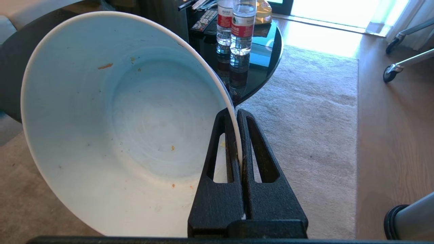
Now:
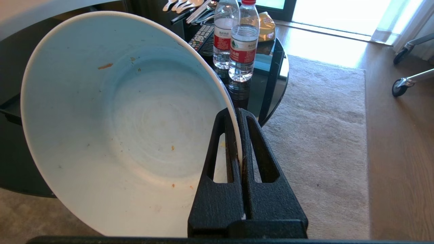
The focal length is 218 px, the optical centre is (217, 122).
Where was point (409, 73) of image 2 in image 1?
[399, 60]
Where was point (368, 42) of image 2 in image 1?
[363, 34]
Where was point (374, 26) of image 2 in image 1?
[368, 19]
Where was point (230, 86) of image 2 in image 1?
[232, 60]
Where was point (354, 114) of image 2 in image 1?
[346, 97]
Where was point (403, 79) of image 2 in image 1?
[393, 65]
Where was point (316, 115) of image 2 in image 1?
[311, 98]
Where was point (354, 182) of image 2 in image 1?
[344, 155]
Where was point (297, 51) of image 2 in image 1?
[295, 41]
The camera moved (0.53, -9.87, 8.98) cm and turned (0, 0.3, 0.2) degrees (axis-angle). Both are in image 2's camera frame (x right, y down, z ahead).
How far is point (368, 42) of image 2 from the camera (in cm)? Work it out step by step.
In image 1: (363, 34)
Lens distortion: small
With the camera's turn undone = (363, 34) rotated by (0, -0.3, -0.2) degrees = (361, 34)
Disparity in y = 34 - 42 = -8 px, too small to triangulate
Depth by eye ≈ 159.7 cm
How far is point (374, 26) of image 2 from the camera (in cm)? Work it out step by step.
In image 1: (368, 19)
Lens distortion: small
With the camera's turn undone = (368, 19) rotated by (0, -0.3, -0.2) degrees = (366, 19)
Disparity in x = 366 - 374 = -8 px, too small to triangulate
Depth by eye ≈ 162.3 cm
